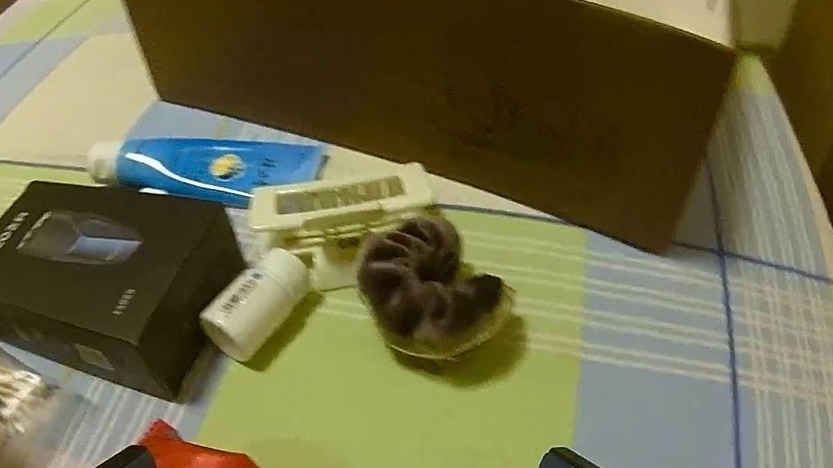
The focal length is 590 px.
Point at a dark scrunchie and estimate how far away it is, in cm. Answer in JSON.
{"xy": [424, 280], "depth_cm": 23.5}
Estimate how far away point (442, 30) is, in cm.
22.9
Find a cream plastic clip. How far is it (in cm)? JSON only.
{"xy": [342, 209], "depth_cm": 26.3}
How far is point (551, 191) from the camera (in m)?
0.27
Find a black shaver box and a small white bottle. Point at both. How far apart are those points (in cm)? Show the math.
Black shaver box: at (100, 284), depth ~ 22.8 cm
Small white bottle: at (256, 303), depth ~ 24.0 cm
Offset in the image plane ~ 6.6 cm
Depth offset = 24.0 - 22.8 = 1.2 cm
Total distance = sqrt(offset in the image plane**2 + depth offset**2) = sqrt(6.6**2 + 1.2**2) = 6.7 cm
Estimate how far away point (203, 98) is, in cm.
35.6
